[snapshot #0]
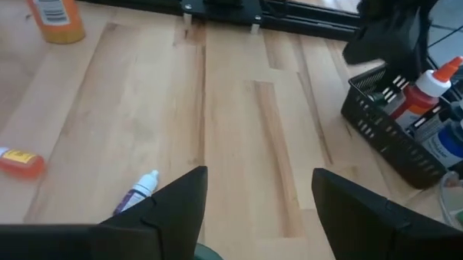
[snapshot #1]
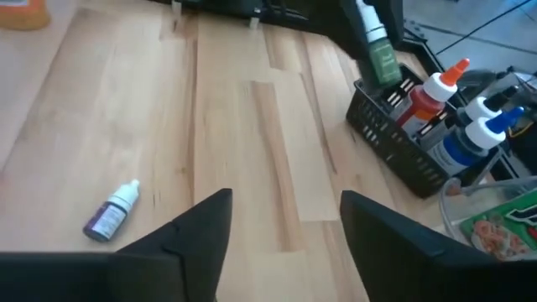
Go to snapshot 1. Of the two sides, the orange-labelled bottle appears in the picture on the left.
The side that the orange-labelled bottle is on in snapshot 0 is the left.
